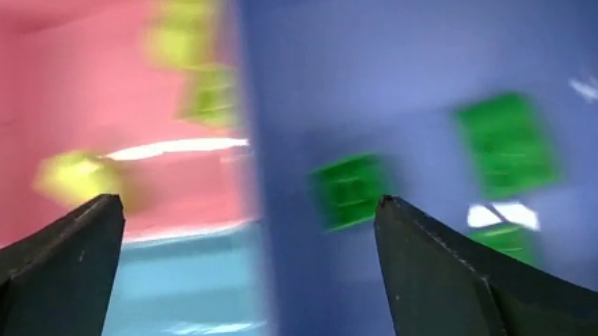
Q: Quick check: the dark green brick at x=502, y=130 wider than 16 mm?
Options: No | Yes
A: Yes
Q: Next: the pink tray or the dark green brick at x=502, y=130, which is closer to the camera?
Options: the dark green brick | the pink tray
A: the dark green brick
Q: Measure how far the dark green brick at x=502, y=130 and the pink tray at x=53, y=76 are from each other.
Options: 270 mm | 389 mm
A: 270 mm
